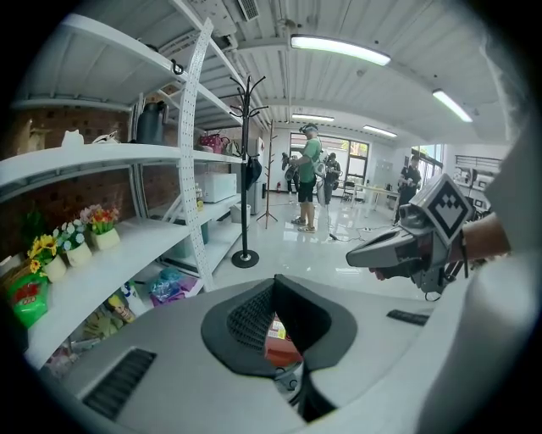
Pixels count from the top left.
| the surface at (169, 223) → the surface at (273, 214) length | 2.2 meters. |
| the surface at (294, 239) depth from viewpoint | 1.8 meters. |
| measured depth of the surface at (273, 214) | 2.8 meters. |
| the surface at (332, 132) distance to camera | 4.4 meters. |
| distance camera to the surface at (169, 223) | 0.7 meters. |
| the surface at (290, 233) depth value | 2.0 meters. |
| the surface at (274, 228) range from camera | 2.1 meters. |
